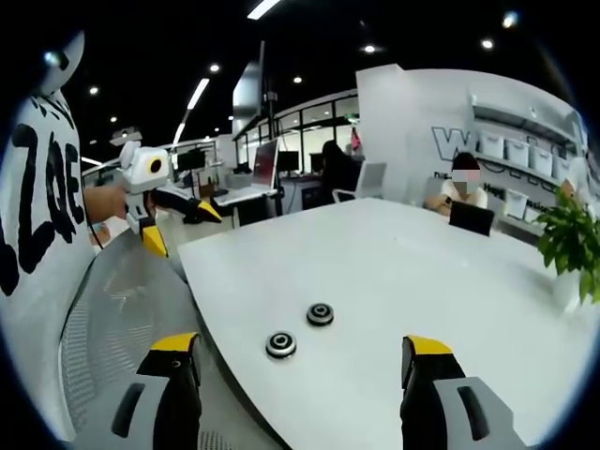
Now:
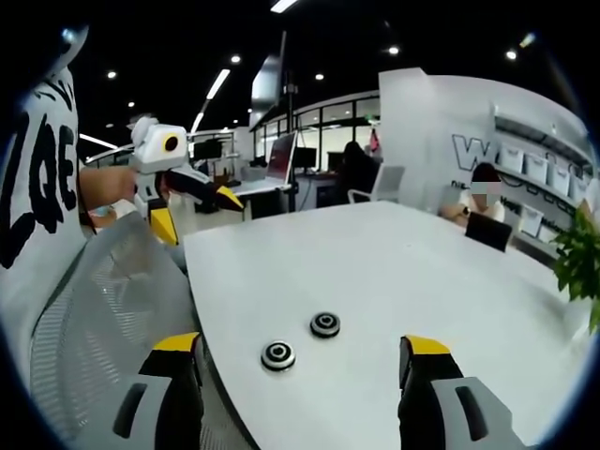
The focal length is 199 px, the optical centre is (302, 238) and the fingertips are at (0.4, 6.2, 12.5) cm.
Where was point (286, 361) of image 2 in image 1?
[288, 348]
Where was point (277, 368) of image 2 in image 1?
[281, 356]
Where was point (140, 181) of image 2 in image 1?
[130, 201]
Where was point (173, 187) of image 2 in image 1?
[159, 204]
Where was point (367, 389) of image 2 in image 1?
[364, 369]
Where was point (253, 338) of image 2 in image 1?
[256, 330]
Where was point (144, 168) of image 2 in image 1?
[133, 189]
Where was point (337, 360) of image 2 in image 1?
[334, 346]
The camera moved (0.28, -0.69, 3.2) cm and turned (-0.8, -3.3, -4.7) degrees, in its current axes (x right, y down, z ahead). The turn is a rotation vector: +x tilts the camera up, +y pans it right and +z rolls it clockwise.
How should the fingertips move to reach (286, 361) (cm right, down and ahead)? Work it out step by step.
Same point in image 1: (288, 348)
Lens distortion: too large to triangulate
Depth ≈ 20.2 cm
Right of the camera ≈ -1.9 cm
Down from the camera ≈ 14.5 cm
Offset = (right, down, depth) - fingertips = (-1.9, 14.5, 20.2) - (0.4, 6.2, 12.5) = (-2.3, 8.3, 7.7) cm
Would closing now pinch that exact spot? no
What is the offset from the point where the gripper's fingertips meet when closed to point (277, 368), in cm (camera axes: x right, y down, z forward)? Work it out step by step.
Same point in image 1: (281, 356)
Lens distortion: too large to triangulate
Depth ≈ 19.8 cm
Right of the camera ≈ -2.9 cm
Down from the camera ≈ 15.4 cm
Offset = (right, down, depth) - fingertips = (-2.9, 15.4, 19.8) - (0.4, 6.2, 12.5) = (-3.3, 9.2, 7.3) cm
Would closing now pinch that exact spot? no
